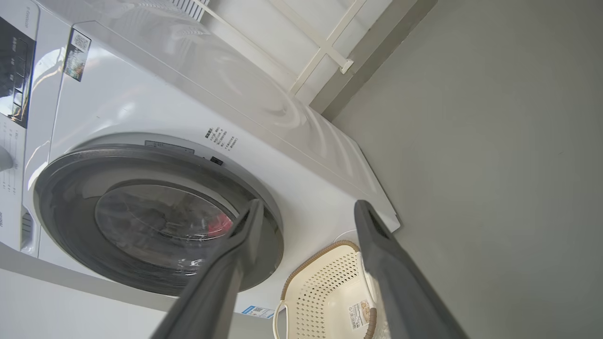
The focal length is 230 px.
Operator: Now find how far the surface at [324, 188] is from the surface at [492, 185].
Robot: 334 mm
Operator: distance between the surface at [330, 213] and the surface at [506, 52]?
Robot: 596 mm
Operator: camera to the surface at [506, 52] longer than camera to the surface at [324, 188]? Write 1 for yes and 0 for no.
Robot: 1
Operator: The surface at [492, 185]: how much farther than the surface at [82, 107]?
Robot: 120 mm
Operator: Can you tell how far the surface at [387, 180] is from the camera?
Robot: 691 mm
Operator: Tell me the distance from the camera to the surface at [100, 228].
Robot: 474 mm
Operator: What's the range from the camera to the surface at [330, 213]?
Robot: 507 mm
